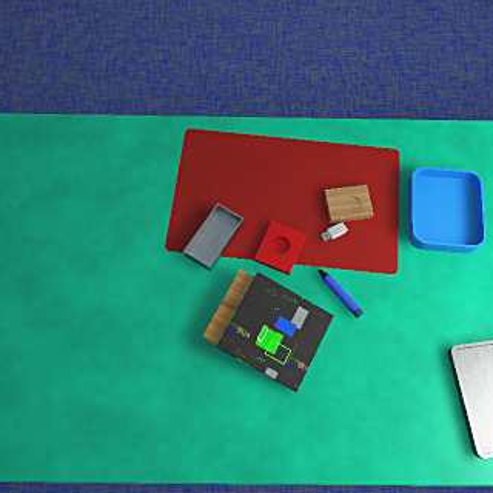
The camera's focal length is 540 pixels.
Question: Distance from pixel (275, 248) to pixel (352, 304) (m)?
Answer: 0.140 meters.

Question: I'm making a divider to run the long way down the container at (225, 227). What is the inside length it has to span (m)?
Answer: 0.088 meters.

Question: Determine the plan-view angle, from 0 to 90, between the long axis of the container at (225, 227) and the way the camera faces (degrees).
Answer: 33 deg.

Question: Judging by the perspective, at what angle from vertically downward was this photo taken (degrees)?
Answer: 21 deg.

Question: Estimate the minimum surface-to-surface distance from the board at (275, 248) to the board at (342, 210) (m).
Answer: 0.043 meters.

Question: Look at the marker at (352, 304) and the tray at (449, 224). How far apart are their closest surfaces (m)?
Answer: 0.130 meters.

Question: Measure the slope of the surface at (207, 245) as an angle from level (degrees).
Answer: 1 deg.

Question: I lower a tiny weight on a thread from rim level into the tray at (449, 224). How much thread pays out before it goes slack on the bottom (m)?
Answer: 0.021 meters.

